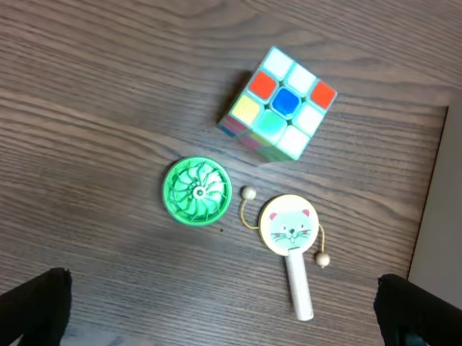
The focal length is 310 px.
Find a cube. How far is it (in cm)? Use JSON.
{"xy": [272, 120], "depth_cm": 20.5}
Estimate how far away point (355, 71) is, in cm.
27.6
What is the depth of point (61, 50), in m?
0.23
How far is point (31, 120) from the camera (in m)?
0.23
